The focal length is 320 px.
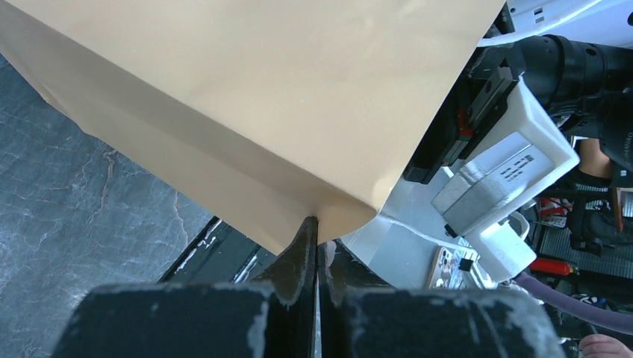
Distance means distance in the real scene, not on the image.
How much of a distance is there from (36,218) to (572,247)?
4.422 metres

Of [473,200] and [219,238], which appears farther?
[219,238]

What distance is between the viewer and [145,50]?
0.118 metres

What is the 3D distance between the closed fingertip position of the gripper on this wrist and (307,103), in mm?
56

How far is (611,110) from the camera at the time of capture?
0.585 ft

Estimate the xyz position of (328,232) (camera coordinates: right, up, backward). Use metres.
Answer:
(0.002, -0.019, -0.114)

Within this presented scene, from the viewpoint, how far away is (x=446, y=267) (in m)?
0.660

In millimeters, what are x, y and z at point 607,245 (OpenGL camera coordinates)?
(2878, -657, -3220)

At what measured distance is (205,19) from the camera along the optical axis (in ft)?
0.403

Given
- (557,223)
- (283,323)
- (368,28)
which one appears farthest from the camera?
(557,223)

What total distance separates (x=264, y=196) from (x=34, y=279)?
233mm

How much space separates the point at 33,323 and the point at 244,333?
32.2cm

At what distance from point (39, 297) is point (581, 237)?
435.6 centimetres

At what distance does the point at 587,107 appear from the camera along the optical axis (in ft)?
0.612

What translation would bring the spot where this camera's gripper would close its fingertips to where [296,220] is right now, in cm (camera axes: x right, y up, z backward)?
(-0.9, 0.0, 0.2)

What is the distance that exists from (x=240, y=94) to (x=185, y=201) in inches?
9.38

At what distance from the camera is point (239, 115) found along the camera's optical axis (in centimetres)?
11.5

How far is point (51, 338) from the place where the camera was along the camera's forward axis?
10.07 inches

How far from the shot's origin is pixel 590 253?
334.2 centimetres

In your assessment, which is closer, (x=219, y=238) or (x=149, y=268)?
(x=149, y=268)

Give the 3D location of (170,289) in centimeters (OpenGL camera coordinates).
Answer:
(-1.6, -1.2, -3.4)

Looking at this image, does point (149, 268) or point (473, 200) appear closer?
point (473, 200)

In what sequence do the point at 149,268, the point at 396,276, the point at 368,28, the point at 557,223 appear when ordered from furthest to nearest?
1. the point at 557,223
2. the point at 396,276
3. the point at 149,268
4. the point at 368,28

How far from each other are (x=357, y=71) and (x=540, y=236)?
4.443 m

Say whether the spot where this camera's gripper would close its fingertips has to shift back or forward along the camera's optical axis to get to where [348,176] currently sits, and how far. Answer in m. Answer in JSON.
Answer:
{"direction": "back", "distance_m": 0.039}

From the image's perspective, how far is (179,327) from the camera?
0.031 meters

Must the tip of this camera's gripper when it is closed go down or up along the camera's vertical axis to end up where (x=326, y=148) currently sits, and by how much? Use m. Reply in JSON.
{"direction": "up", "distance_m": 0.029}
